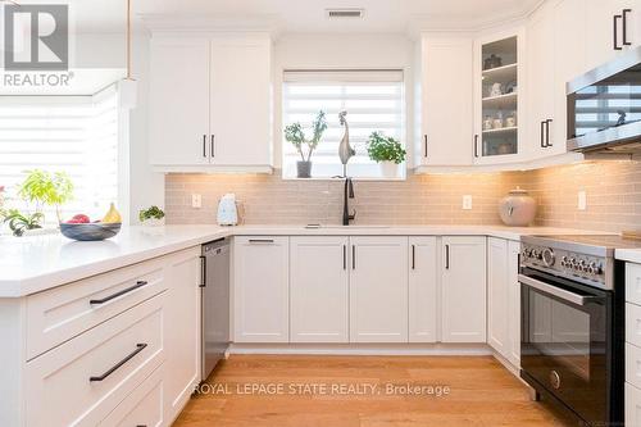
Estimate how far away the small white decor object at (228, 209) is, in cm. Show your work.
Opposite edges: (227, 193), (227, 225)
Actual span ≈ 25.0 cm
Span in pixels = 225 - 193 = 32 px
Focal length ≈ 440 px
Distance from the camera = focal length · actual span / span in pixels = 440 · 25.0 / 32 = 343.8 cm
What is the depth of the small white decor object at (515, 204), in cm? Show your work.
Opposite edges: (518, 187), (518, 226)
Actual span ≈ 29.4 cm
Span in pixels = 226 - 187 = 39 px
Distance from the camera = focal length · actual span / span in pixels = 440 · 29.4 / 39 = 331.7 cm
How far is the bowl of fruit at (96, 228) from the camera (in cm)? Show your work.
Opposite edges: (63, 235), (121, 216)
Actual span ≈ 26.8 cm
Span in pixels = √((121 - 63)² + (235 - 216)²) = 61 px
Distance from the camera = focal length · actual span / span in pixels = 440 · 26.8 / 61 = 193.3 cm
